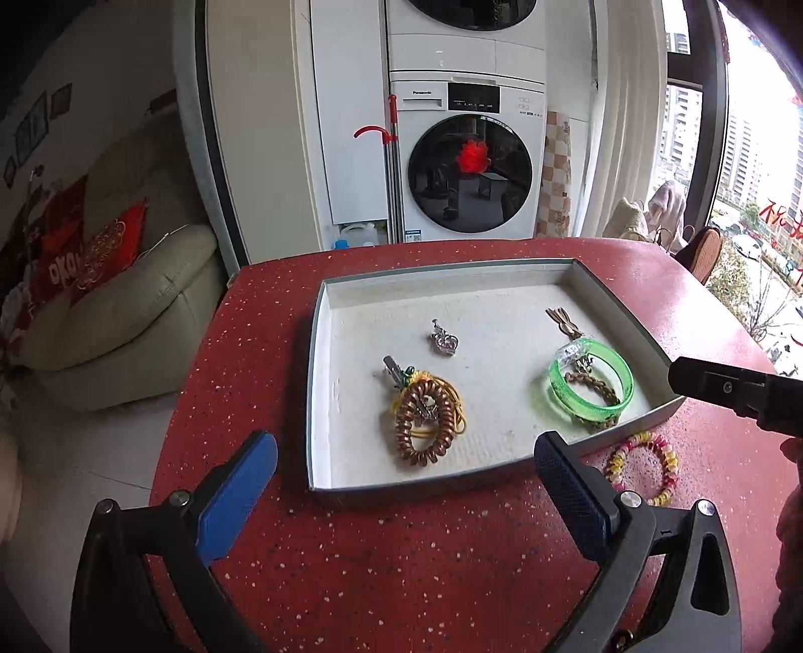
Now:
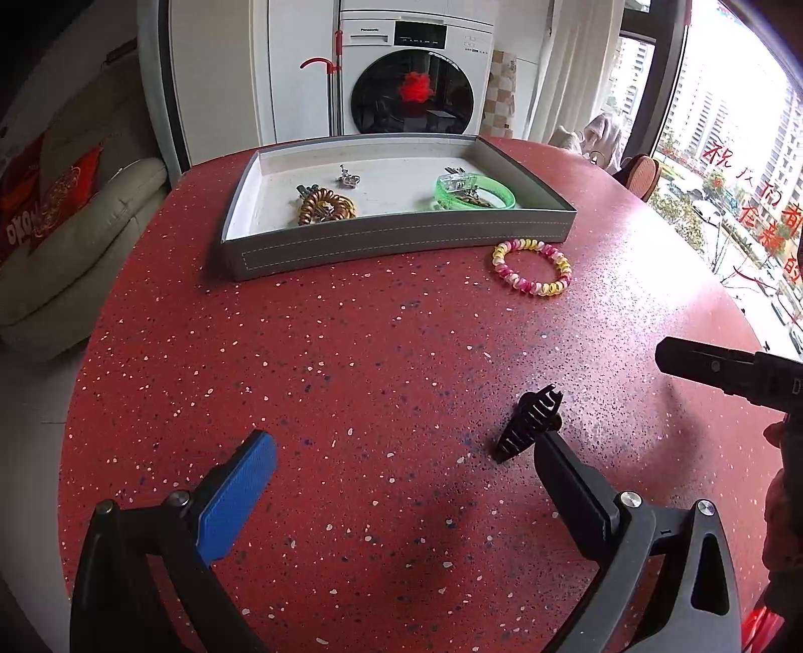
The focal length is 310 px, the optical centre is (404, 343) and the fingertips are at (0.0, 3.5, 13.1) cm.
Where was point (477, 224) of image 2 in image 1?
[600, 440]
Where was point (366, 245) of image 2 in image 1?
[481, 478]
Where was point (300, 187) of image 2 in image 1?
[388, 360]
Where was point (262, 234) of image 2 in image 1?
[365, 487]
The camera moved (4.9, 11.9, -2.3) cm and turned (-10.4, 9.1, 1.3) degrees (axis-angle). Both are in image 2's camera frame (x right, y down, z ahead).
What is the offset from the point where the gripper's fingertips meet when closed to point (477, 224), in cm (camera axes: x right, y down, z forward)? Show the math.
Same point in image 1: (600, 440)
Lens distortion: too large to triangulate
Depth by eye ≈ 21.9 cm
Right of the camera ≈ 5.5 cm
Down from the camera ≈ -9.0 cm
From the fingertips = (right, down, depth) - fingertips = (5.5, -9.0, 21.9) - (0.0, 3.5, 13.1) = (5.5, -12.5, 8.8) cm
Between the fingers? no
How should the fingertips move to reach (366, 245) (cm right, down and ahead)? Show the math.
Same point in image 1: (481, 478)
Lens distortion: too large to triangulate
Depth by eye ≈ 21.0 cm
Right of the camera ≈ -2.7 cm
Down from the camera ≈ -6.9 cm
From the fingertips = (right, down, depth) - fingertips = (-2.7, -6.9, 21.0) - (0.0, 3.5, 13.1) = (-2.7, -10.4, 7.9) cm
Between the fingers? no
